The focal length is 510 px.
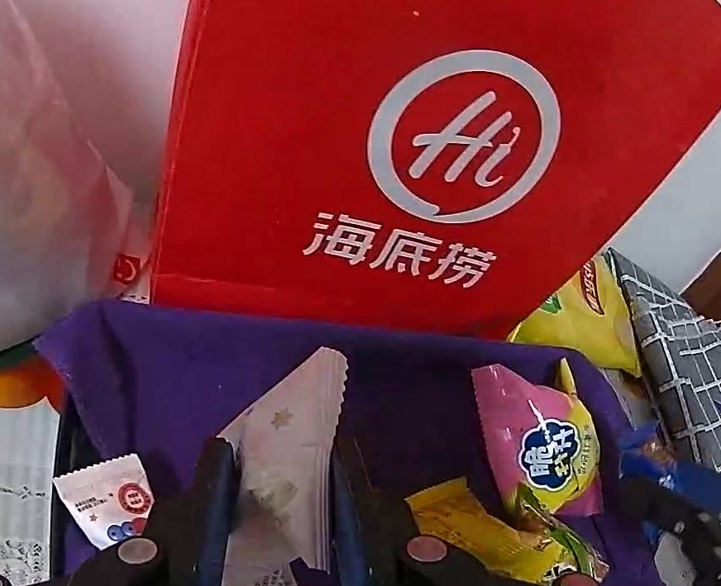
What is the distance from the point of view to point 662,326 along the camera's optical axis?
0.396 metres

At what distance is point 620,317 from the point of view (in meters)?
0.411

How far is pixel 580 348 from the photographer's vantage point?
0.365m

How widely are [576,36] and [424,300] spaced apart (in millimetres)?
156

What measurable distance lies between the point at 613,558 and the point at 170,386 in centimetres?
29.0

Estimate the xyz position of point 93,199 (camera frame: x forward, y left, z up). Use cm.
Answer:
(21.8, 12.7, 4.7)

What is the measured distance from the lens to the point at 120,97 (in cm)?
25.8

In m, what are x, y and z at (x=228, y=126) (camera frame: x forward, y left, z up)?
(0.172, 0.046, 0.061)

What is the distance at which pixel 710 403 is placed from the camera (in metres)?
0.447

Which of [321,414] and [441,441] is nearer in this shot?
[321,414]

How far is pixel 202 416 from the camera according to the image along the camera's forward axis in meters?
0.235

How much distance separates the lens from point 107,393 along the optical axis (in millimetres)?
201

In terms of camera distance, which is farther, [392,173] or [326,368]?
[392,173]

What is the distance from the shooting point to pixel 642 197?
0.234 metres

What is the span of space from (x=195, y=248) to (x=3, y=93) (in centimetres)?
10.7

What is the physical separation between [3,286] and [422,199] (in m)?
0.181

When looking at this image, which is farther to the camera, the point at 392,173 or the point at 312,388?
the point at 392,173
